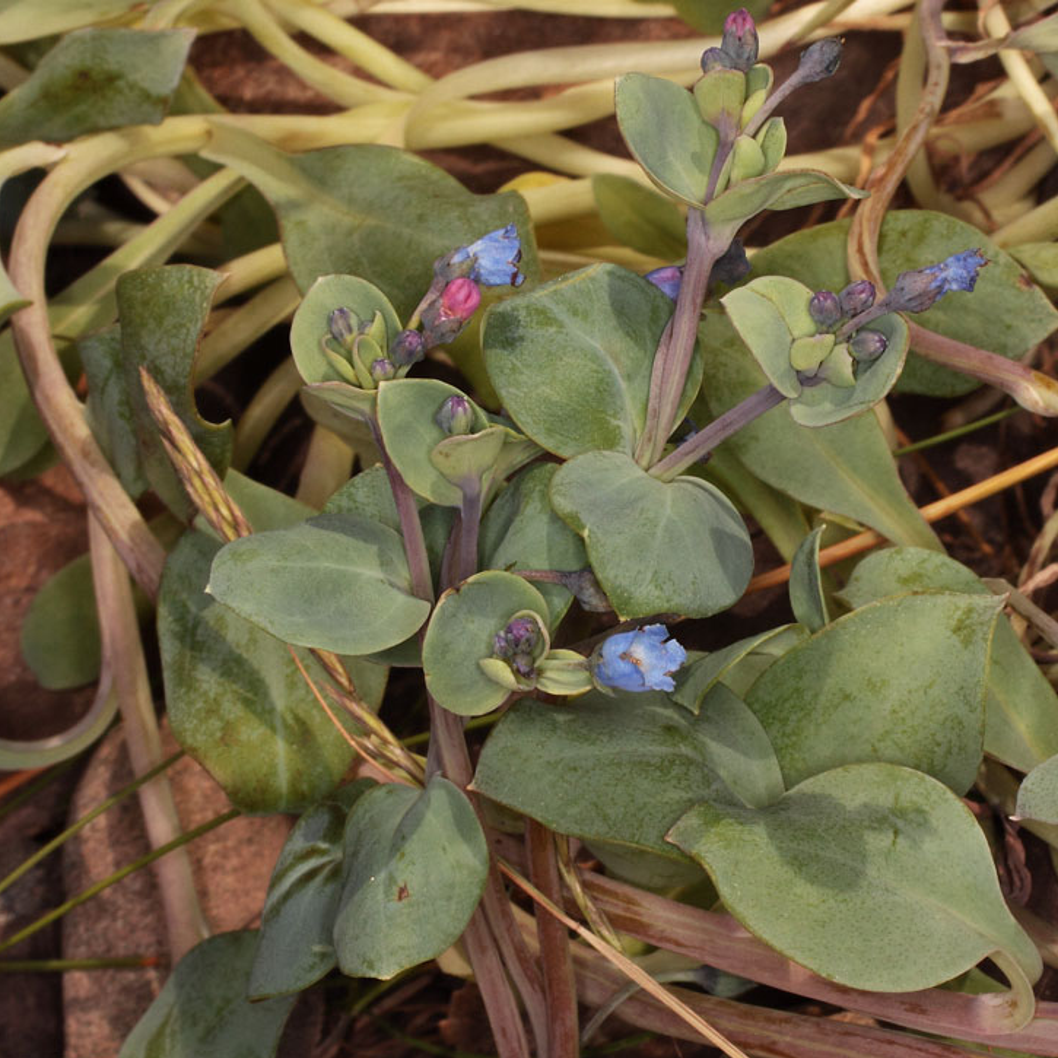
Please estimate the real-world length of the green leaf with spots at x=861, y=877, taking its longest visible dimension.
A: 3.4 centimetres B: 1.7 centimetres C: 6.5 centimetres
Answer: A: 3.4 centimetres
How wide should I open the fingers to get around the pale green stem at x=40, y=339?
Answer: 0.4 centimetres
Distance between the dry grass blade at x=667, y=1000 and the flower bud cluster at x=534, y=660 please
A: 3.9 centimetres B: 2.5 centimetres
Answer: A: 3.9 centimetres
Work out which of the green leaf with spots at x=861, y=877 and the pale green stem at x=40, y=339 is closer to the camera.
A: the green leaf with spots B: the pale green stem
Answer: A: the green leaf with spots
